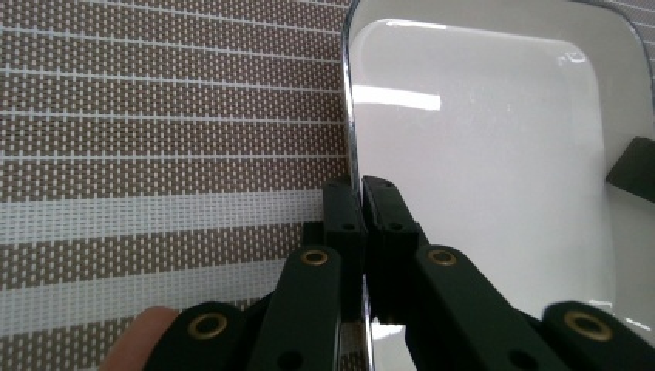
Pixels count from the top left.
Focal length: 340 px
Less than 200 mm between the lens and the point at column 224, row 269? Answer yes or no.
yes
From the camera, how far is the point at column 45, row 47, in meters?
0.098
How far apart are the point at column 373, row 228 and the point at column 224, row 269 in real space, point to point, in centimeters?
5.2
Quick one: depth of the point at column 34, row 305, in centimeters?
8.7
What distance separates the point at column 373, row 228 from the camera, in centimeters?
8.0
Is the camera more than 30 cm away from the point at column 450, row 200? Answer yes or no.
no
